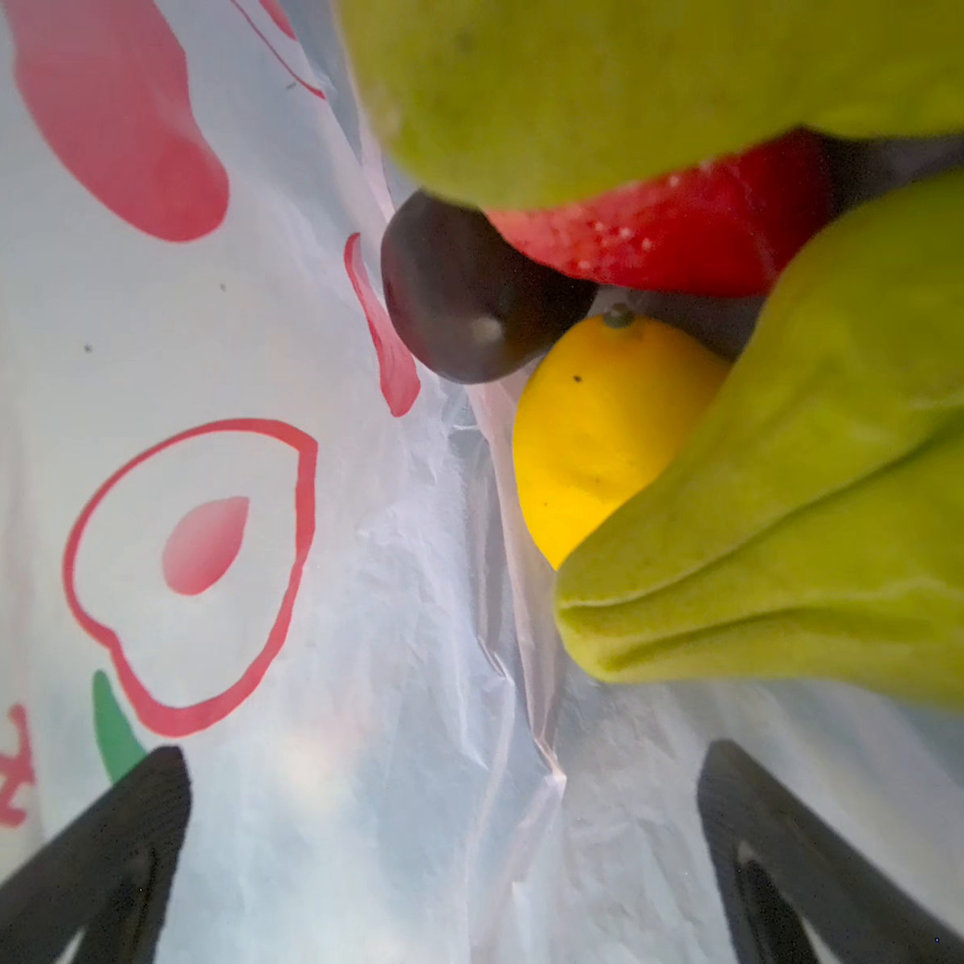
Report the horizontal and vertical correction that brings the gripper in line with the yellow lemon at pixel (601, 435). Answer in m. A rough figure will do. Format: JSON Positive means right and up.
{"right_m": 0.04, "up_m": 0.04}

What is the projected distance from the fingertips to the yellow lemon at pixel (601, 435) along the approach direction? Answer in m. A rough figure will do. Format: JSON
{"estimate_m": 0.04}

